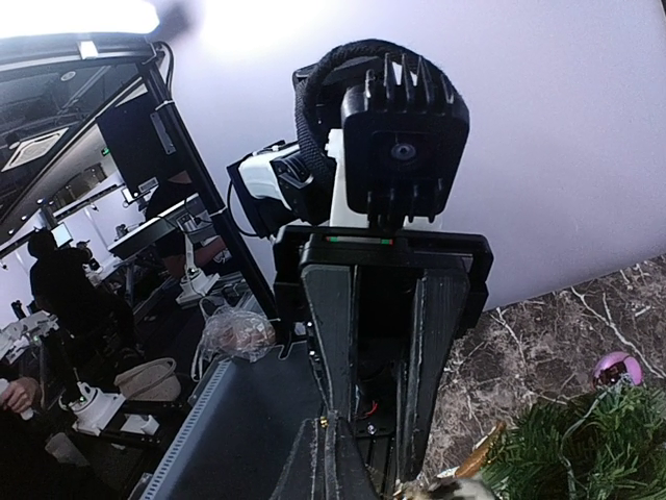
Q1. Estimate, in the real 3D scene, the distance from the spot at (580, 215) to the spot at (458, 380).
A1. about 394 mm

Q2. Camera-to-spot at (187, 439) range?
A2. about 662 mm

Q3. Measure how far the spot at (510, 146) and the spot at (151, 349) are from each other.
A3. about 3208 mm

